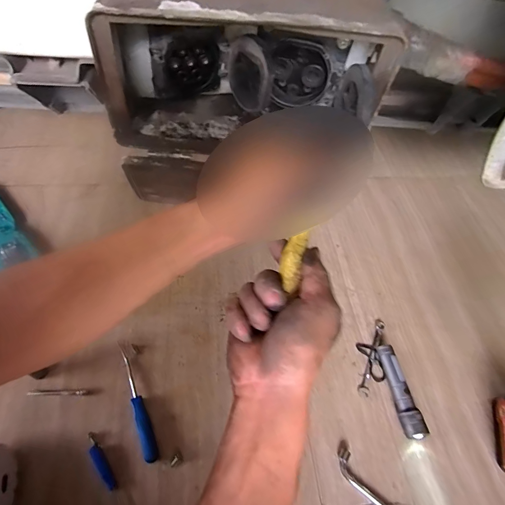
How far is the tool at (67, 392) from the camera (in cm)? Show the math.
Opposite edges: (27, 392), (97, 392)
True size parallel to the image plane ≈ 12.1 cm
Apparent size = 97 − 27 = 70 px
Focal length ≈ 340 px
Depth = focal length × true size ÷ apparent size = 340 × 12.1 ÷ 70 = 58.8 cm
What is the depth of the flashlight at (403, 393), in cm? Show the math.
Opposite edges: (381, 345), (420, 439)
True size parallel to the image plane ≈ 17.6 cm
Apparent size = √((420 − 381)² + (439 − 345)²) = 102 px
Depth = focal length × true size ÷ apparent size = 340 × 17.6 ÷ 102 = 58.7 cm
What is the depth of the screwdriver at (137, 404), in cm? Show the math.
Opposite edges: (124, 347), (152, 463)
True size parallel to the image plane ≈ 20.0 cm
Apparent size = √((152 − 124)² + (463 − 347)²) = 119 px
Depth = focal length × true size ÷ apparent size = 340 × 20.0 ÷ 119 = 57.1 cm
